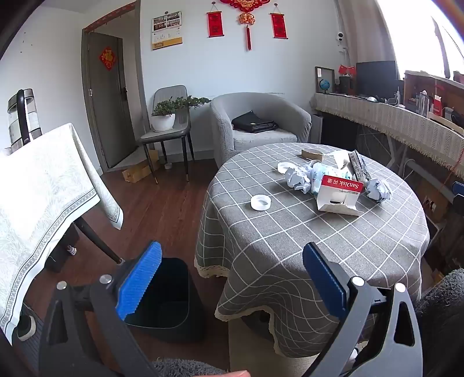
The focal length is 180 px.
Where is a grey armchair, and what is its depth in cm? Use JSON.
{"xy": [285, 112], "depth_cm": 128.3}
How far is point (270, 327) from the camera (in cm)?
31.6
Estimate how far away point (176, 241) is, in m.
0.911
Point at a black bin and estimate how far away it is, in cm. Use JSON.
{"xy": [171, 298], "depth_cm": 58.8}
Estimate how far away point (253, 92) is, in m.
1.514
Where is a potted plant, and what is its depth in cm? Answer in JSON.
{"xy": [165, 115], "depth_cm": 128.9}
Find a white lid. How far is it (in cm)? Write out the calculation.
Location: (260, 202)
Edge pixels: (250, 202), (271, 202)
Size in the image = 271 - 250 = 21 px
Actual size ≈ 3.3 cm
Distance from the camera = focal length · actual size / size in the image = 180 · 3.3 / 21 = 28.3 cm
